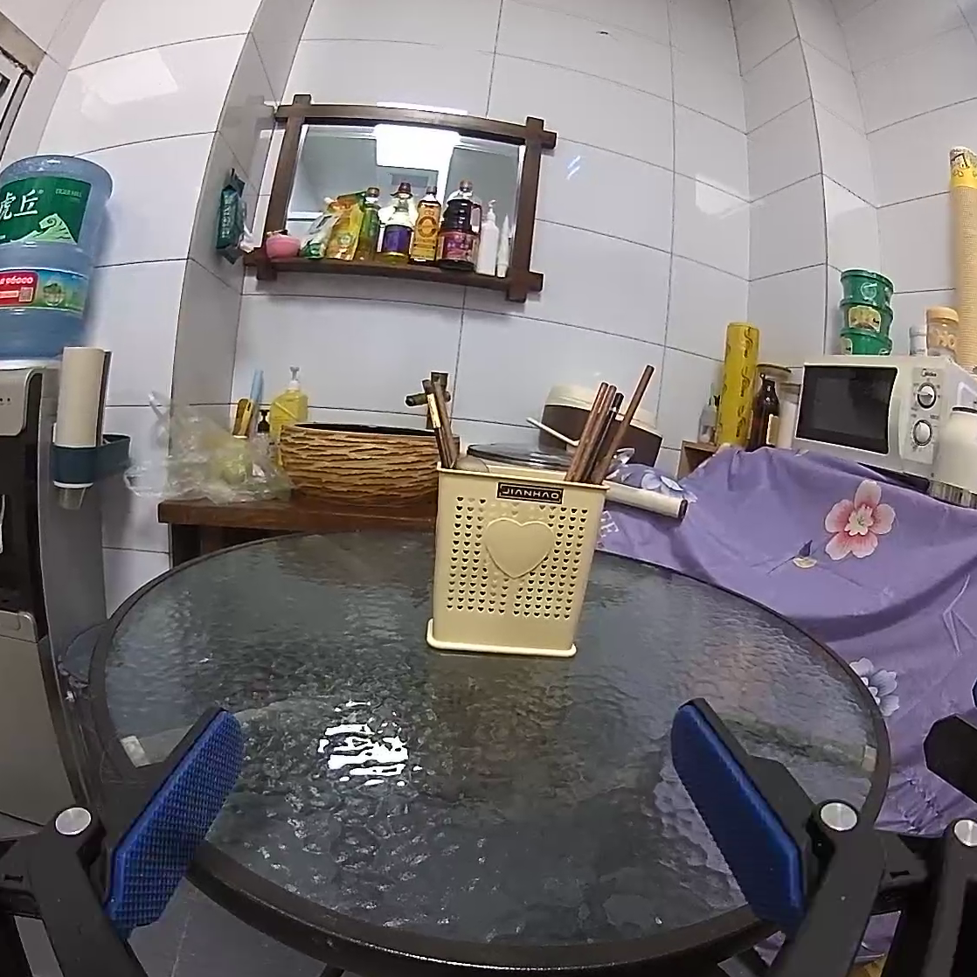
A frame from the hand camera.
**Question:** I want to know how far the microwave @ [879, 412] is from the woven basin @ [345, 464]. (Unit: centimeters) Just the number.
**Answer:** 110.2

**Question:** How wide is the cream utensil holder @ [515, 538], so I know how far to open the claw in centimeters? Just the number.
**Answer:** 13.2

**Question:** Is the woven basin or the cream utensil holder @ [515, 538] the nearer one?
**Answer:** cream utensil holder

**Question:** Estimate depth: the microwave. (Unit: centimeters) Just the number.
**Answer:** 83.5

